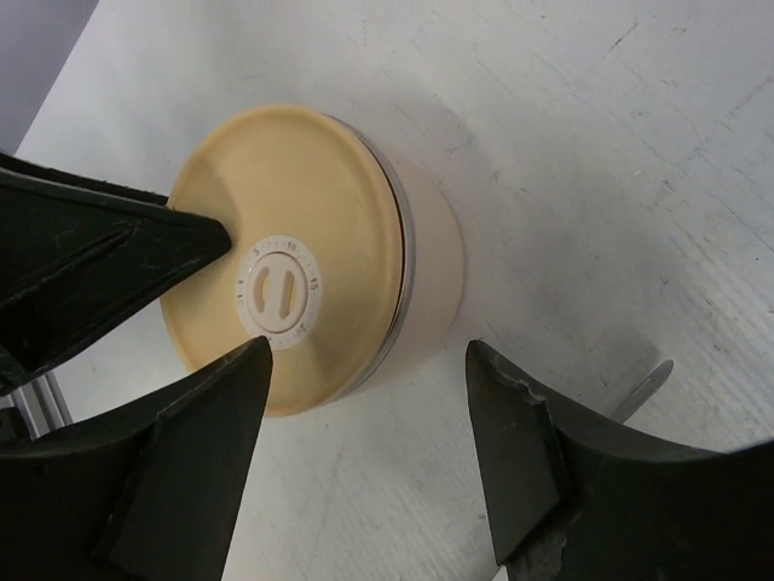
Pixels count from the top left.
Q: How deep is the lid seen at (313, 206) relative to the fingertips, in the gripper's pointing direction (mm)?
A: 48
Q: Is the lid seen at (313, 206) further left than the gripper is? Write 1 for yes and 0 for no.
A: 1
